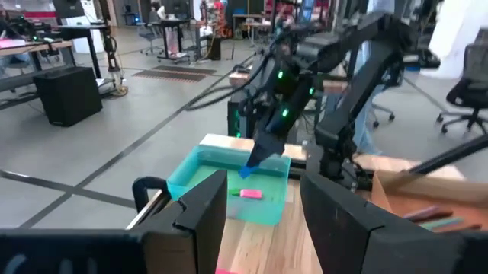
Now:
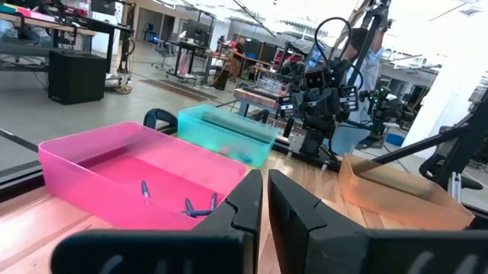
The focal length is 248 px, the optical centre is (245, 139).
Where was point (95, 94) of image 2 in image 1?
[93, 107]
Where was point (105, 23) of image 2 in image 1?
[78, 28]
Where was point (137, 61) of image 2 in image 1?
[125, 52]
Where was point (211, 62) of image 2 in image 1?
[199, 32]
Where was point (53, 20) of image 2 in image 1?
[25, 42]
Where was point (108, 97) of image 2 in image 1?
[108, 104]
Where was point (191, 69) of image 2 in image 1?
[181, 46]
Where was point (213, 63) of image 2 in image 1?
[201, 33]
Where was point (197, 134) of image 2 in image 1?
hidden
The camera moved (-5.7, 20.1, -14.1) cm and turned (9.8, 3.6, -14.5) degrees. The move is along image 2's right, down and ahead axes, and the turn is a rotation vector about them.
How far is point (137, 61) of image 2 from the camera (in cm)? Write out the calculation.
In image 1: (125, 52)
Lens distortion: small
With the camera's turn undone = (125, 52) rotated by (-9.8, -3.6, 14.5) degrees = (132, 67)
Shift in y = 67 - 61 = 6 px, too small to triangulate
Depth ≈ 528.6 cm
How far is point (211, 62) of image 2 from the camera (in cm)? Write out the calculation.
In image 1: (199, 32)
Lens distortion: small
With the camera's turn undone = (199, 32) rotated by (-9.8, -3.6, 14.5) degrees = (208, 69)
Shift in y = 69 - 62 = 7 px, too small to triangulate
Depth ≈ 498.1 cm
